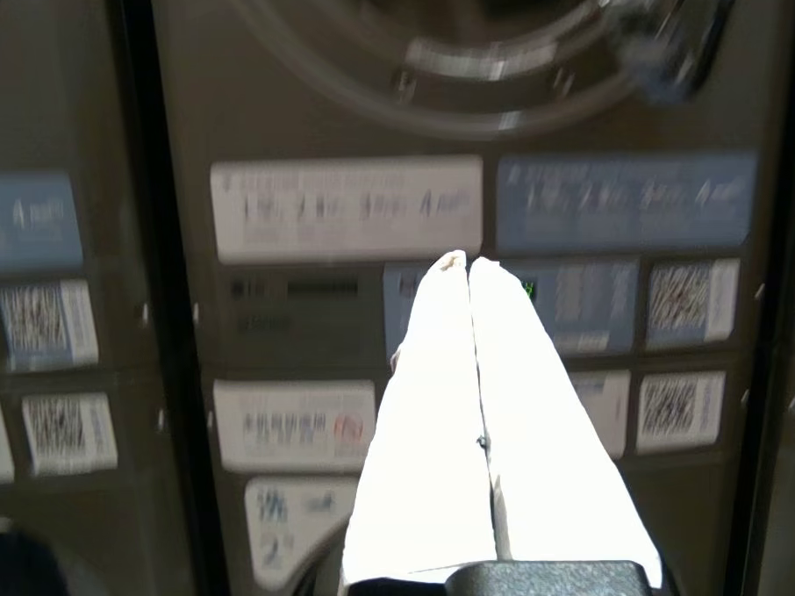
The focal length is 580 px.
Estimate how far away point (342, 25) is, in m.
0.589
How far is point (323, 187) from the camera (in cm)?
60.8
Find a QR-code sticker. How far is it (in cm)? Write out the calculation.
Position in the image: (68, 427)
Edges: (28, 438), (111, 427)
Span in pixels = √((111 - 28)² + (438 - 427)²) = 84 px
Physical span ≈ 9.7 cm
Distance = focal length × physical span / span in pixels = 580 × 9.7 / 84 = 67.0 cm
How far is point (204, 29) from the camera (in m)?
0.572
